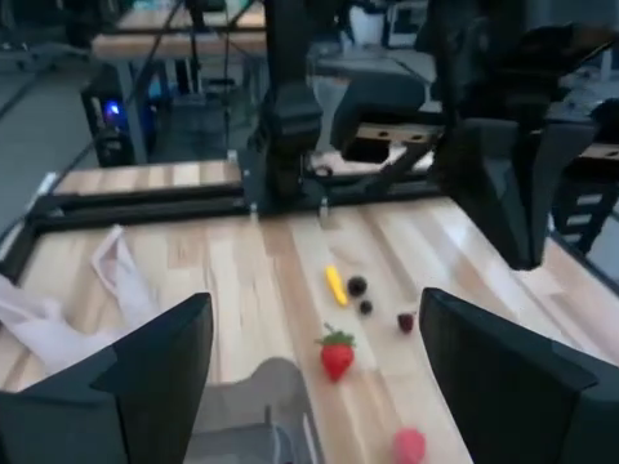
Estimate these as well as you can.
Seen from the wrist camera, the dark berry seen at (356,284) is offset from the fingertips by 8.4 cm right.
From the wrist cam's viewpoint, getting the tool on the strawberry seen at (337,342) means going down.
Horizontally, the strawberry seen at (337,342) is offset from the gripper to the right.
